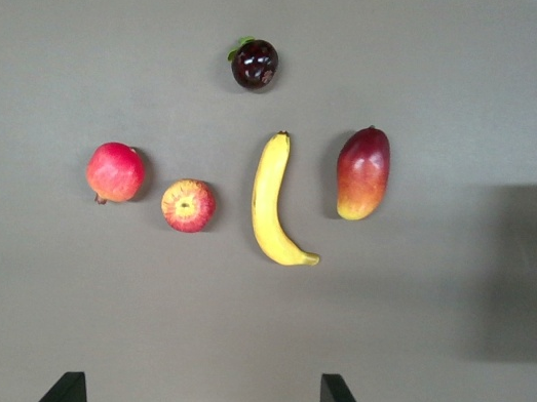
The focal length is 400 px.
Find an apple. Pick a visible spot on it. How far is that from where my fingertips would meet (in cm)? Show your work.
Where the fingertips would meet: pixel (203, 394), depth ≈ 16.4 cm
Apple: pixel (187, 201), depth ≈ 52.6 cm
Forward = object depth - fingertip depth = 52.6 - 16.4 = 36.2 cm
Right of the fingertips ≈ -4.3 cm
Down from the fingertips ≈ -11.9 cm
Distance = √(forward² + right² + down²) = √(36.2² + (-4.3)² + (-11.9)²) = 38.3 cm
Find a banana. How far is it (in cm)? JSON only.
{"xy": [271, 237], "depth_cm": 55.4}
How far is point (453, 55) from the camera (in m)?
0.529
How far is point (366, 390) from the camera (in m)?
0.619
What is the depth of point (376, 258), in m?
0.582
